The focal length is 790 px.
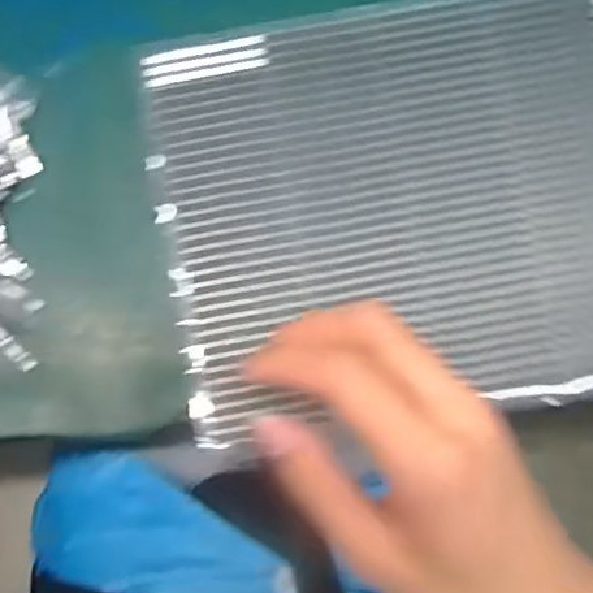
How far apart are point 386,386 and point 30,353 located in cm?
21.6

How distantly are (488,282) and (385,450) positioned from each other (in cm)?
18.3

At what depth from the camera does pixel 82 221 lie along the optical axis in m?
0.411

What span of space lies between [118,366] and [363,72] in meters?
0.210

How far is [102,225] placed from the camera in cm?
41.2

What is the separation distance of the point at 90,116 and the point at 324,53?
0.133 meters

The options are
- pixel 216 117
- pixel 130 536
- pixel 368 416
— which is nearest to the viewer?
pixel 368 416

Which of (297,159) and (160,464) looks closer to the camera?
(297,159)

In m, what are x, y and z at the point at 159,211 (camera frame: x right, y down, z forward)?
(-0.074, -0.046, 0.415)

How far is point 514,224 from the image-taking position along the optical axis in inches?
17.12

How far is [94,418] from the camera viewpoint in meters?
0.403

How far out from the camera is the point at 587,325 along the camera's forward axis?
0.430 metres

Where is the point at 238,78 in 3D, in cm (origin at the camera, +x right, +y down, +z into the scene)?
(-3.2, -12.0, 42.8)

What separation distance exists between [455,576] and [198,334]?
195mm

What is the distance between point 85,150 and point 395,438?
239 millimetres

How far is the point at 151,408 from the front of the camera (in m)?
0.410

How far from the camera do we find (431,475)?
267 mm

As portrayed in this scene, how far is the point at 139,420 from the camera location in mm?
408

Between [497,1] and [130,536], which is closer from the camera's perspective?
[497,1]

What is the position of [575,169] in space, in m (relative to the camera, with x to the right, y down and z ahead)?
(0.152, -0.070, 0.439)

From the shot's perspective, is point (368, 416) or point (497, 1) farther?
point (497, 1)

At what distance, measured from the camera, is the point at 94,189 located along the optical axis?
0.413 metres

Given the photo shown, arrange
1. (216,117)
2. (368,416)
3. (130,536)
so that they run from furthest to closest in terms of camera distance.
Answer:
1. (130,536)
2. (216,117)
3. (368,416)
